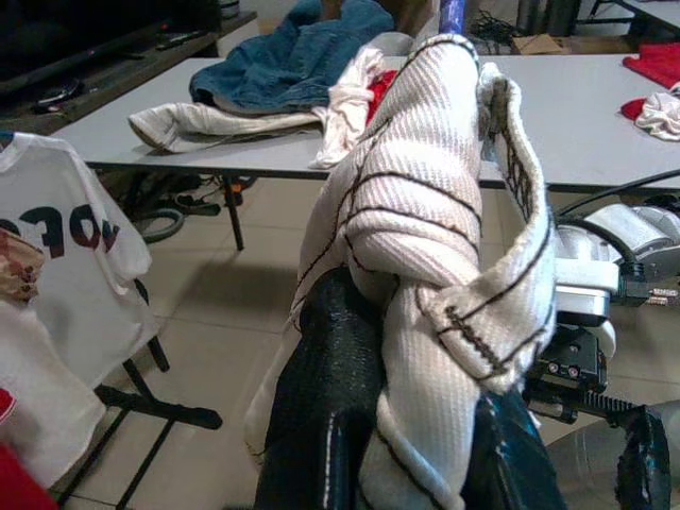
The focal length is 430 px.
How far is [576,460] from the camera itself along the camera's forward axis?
431 millimetres

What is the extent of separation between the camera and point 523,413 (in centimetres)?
6.1

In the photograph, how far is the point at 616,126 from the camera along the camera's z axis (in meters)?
0.733

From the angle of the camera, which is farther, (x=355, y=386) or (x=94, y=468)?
(x=94, y=468)

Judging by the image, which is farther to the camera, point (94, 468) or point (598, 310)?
point (94, 468)

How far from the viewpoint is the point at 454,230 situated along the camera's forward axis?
66 mm

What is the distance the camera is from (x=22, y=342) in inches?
25.08

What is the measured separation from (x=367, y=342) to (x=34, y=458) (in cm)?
89.4

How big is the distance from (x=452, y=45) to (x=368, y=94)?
2.353 ft

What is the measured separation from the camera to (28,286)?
0.599 meters

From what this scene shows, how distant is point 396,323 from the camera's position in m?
0.064

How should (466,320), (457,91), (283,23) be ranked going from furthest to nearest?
(283,23), (457,91), (466,320)

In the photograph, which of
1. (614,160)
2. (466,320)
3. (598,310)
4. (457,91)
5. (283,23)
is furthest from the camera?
(283,23)

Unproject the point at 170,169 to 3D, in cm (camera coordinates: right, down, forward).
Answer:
(-29.1, -15.0, 72.6)

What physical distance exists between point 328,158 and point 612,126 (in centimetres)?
49.4

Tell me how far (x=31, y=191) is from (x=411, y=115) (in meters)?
0.768

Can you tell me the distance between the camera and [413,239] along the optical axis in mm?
63

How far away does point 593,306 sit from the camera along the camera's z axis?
0.211 meters

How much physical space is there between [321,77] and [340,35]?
0.320 feet

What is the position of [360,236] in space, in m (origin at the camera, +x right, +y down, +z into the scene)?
(0.003, -0.003, 0.067)

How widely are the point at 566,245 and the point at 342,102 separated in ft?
1.837

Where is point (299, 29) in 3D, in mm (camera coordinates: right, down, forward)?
(-85, -447, 834)

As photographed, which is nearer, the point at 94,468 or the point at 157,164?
the point at 157,164
